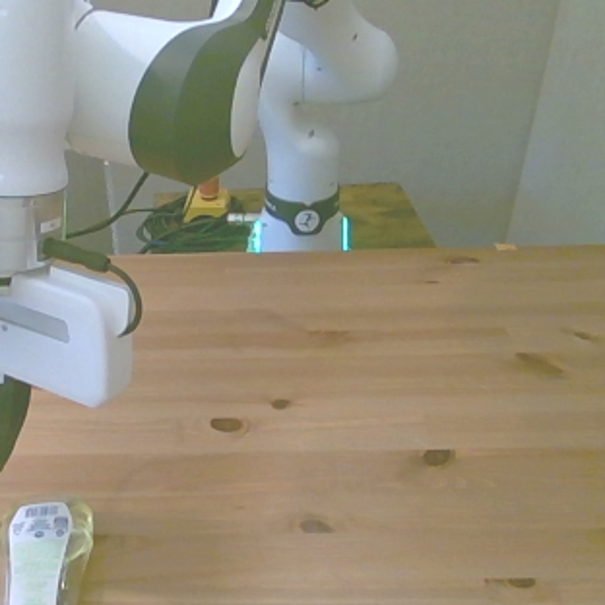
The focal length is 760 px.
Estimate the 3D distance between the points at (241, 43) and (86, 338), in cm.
20.2
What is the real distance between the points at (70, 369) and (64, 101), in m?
0.157
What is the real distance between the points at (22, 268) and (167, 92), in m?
0.135
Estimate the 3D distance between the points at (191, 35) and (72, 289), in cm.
16.7
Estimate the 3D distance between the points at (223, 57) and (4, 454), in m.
0.314
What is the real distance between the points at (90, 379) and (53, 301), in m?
0.051
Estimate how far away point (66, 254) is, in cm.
45.4
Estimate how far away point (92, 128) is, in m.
0.479
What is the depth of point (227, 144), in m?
0.466
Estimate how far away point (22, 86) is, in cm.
40.8
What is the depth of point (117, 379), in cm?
47.1
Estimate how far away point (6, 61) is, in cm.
40.0
